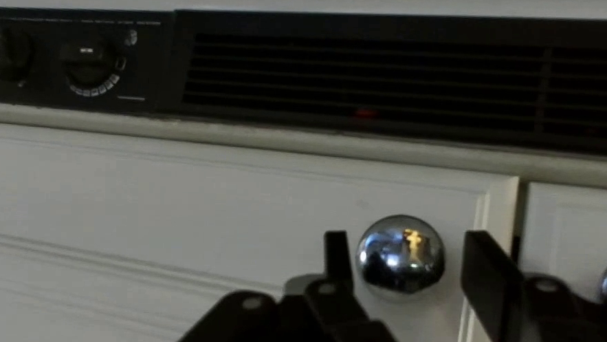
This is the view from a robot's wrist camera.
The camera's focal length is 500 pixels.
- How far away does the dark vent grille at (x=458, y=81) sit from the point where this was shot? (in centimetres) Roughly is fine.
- 20 centimetres
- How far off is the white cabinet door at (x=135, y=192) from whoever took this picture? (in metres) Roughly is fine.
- 0.24 metres
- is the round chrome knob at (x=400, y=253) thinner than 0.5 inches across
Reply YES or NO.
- NO
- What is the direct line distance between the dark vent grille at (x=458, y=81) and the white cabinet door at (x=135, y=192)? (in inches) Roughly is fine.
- 6 inches
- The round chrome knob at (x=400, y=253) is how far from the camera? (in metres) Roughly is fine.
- 0.18 metres
